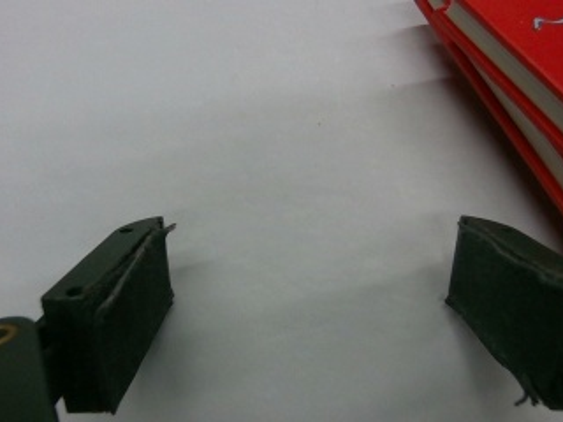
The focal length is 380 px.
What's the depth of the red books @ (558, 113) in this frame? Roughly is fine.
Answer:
about 95 mm
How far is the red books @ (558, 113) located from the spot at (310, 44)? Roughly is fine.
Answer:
about 88 mm
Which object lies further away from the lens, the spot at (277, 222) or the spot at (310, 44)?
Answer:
the spot at (310, 44)
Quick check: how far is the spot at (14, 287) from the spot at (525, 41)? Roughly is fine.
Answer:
about 154 mm
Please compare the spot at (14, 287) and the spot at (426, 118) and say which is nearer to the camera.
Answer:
the spot at (14, 287)
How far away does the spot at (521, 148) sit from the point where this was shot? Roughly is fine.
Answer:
about 110 mm
